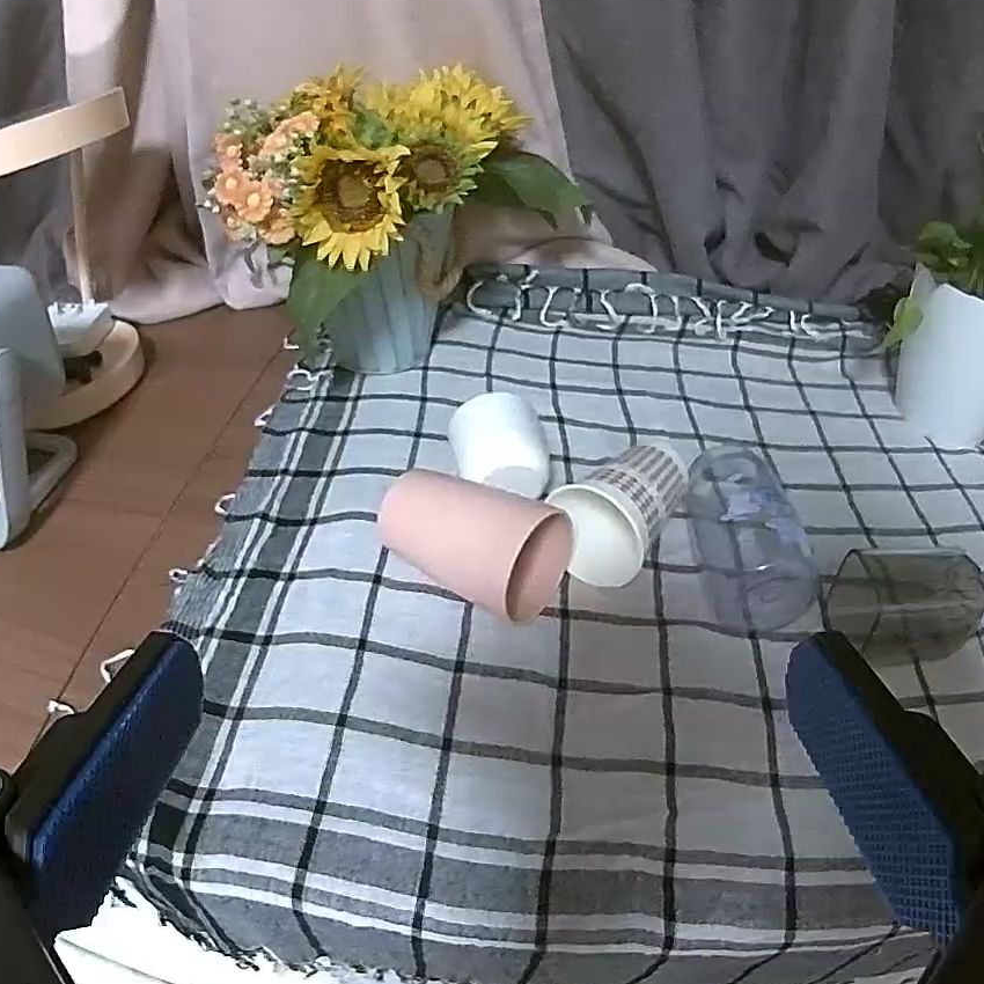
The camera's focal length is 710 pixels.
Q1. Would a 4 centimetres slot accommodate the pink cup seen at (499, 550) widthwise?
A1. No.

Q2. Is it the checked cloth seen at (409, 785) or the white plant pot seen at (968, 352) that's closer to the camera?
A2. The checked cloth.

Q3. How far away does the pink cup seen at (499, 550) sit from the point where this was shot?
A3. 38.2 centimetres.

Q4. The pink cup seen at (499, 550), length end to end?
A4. 12.0 centimetres.

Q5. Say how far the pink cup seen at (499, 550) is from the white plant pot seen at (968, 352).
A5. 44.3 centimetres.

